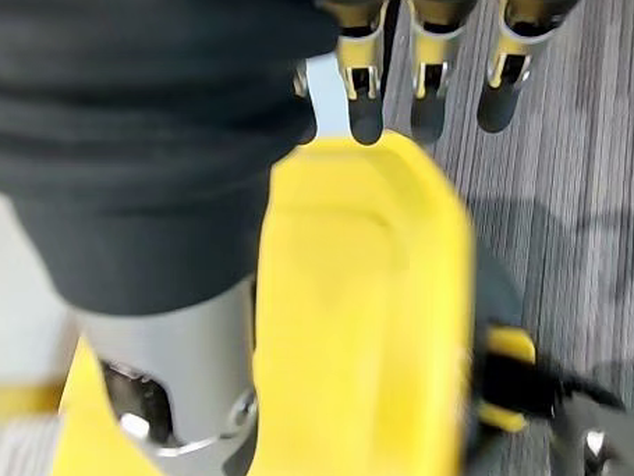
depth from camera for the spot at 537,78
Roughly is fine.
The z-distance from the camera to the spot at 537,78 is 608 mm.
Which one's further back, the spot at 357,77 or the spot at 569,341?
Comparing the spot at 357,77 with the spot at 569,341, the object at greater depth is the spot at 569,341.
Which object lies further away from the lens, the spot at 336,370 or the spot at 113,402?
Comparing how far the spot at 336,370 and the spot at 113,402 are from the camera, the farther is the spot at 336,370.
